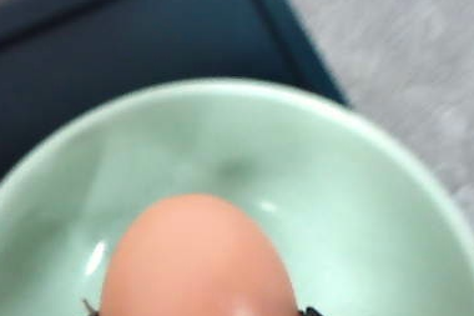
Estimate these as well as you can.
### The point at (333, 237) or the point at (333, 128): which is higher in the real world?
the point at (333, 128)

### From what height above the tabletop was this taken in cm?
roughly 20 centimeters

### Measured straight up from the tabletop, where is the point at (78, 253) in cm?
roughly 2 centimeters

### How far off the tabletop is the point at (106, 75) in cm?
roughly 0 centimeters

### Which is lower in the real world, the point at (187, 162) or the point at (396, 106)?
the point at (396, 106)

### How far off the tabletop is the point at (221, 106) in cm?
roughly 6 centimeters

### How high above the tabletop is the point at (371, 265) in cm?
roughly 3 centimeters

